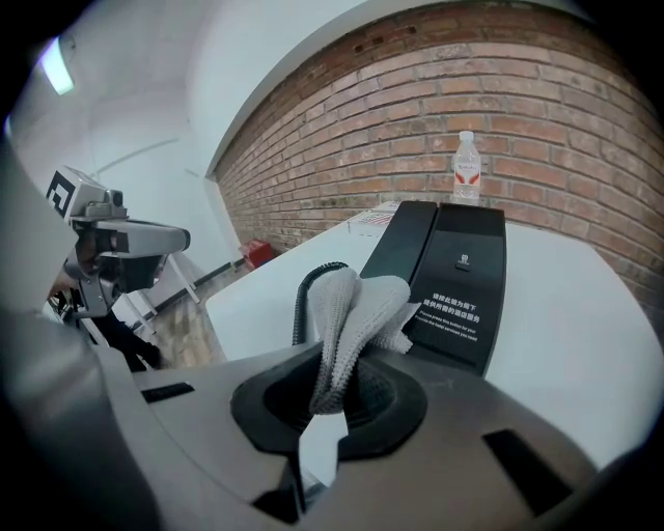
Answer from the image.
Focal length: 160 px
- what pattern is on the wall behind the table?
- reddish brick with mortar lines
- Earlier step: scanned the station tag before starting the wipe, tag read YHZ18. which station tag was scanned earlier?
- YHZ18
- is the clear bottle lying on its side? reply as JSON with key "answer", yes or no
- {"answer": "no"}
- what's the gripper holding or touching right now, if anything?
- It's holding a light grey textured cloth.
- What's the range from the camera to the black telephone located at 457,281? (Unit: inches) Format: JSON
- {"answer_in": 4.0}
